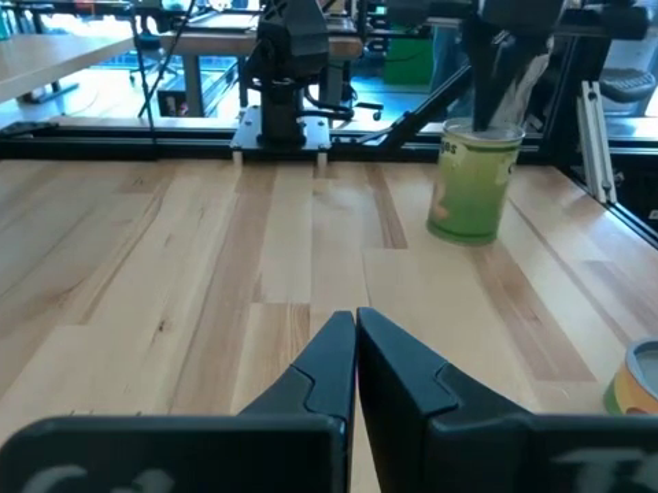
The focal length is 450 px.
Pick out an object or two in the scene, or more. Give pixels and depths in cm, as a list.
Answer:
- yellow-green label (473, 182): 38.1 cm

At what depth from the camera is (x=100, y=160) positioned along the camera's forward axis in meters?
0.554

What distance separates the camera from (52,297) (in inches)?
12.53

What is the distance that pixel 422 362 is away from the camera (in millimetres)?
76

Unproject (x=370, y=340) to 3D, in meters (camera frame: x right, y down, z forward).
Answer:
(0.008, 0.018, 0.087)

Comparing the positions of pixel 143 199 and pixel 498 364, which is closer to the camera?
pixel 498 364

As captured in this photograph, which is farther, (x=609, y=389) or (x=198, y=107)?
(x=198, y=107)

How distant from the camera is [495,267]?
14.90 inches

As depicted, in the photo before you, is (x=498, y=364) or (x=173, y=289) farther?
(x=173, y=289)

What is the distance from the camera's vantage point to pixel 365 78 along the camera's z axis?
349.9 centimetres

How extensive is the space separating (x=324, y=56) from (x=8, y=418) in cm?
46.0

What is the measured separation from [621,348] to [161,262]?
13.63 inches

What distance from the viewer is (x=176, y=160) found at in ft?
1.832

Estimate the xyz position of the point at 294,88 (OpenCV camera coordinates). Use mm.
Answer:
(-42, -190, 534)

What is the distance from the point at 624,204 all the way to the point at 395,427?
0.661 meters

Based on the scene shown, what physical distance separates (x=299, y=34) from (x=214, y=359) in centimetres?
38.3

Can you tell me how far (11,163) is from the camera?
533mm

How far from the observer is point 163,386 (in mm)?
255
